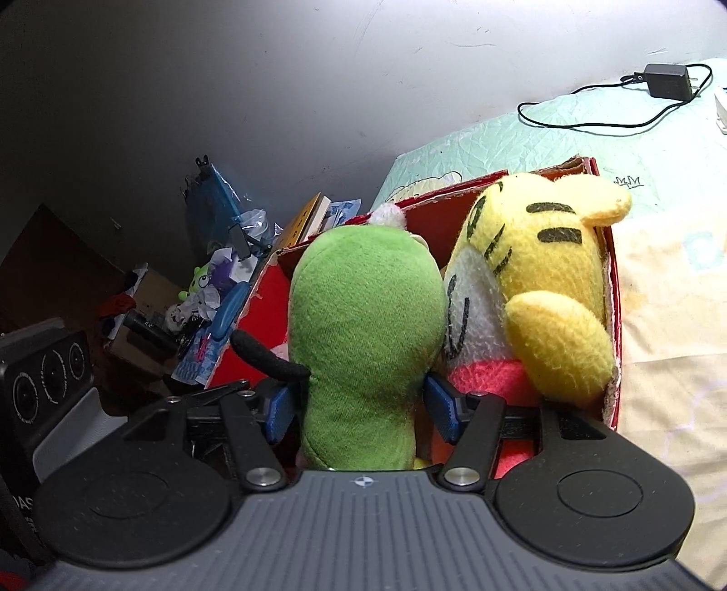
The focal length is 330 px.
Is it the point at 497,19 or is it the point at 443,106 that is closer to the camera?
the point at 497,19

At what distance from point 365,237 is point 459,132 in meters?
0.504

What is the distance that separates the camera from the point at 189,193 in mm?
892

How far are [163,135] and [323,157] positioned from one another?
0.501 meters

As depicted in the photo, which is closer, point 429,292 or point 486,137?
point 429,292

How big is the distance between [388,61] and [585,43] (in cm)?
31.8

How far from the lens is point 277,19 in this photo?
16.88 inches

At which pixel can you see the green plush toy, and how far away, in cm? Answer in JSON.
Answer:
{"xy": [368, 318], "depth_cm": 11.2}

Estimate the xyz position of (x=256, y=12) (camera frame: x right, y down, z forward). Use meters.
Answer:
(-0.192, -0.497, 0.419)

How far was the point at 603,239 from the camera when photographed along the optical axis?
0.351 feet

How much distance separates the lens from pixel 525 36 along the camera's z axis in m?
0.342

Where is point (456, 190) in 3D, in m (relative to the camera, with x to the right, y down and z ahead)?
(0.056, -0.064, 0.197)

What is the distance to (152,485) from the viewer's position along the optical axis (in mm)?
46

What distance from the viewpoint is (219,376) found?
27.0cm

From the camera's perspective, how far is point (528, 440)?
0.269 ft

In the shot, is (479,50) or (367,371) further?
(479,50)

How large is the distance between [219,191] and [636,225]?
0.865m

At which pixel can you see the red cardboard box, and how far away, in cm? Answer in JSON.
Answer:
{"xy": [611, 291], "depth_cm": 9.7}

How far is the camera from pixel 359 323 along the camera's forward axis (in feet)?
0.368
